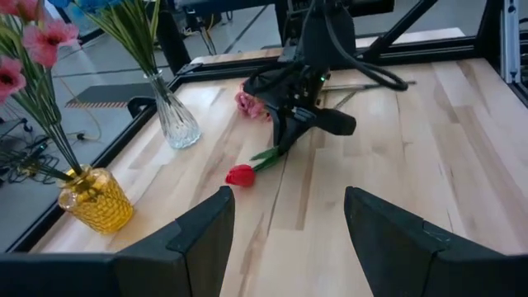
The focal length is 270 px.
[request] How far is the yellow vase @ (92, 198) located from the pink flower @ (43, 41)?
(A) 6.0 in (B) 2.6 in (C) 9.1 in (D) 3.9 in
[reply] C
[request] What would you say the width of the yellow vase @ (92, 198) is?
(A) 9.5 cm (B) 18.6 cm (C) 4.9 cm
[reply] A
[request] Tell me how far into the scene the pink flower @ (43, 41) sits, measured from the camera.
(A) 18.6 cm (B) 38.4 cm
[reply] A
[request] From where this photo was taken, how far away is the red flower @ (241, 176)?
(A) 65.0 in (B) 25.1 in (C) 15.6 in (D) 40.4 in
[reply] C
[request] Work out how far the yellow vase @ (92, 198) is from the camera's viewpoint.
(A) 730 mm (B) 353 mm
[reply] B
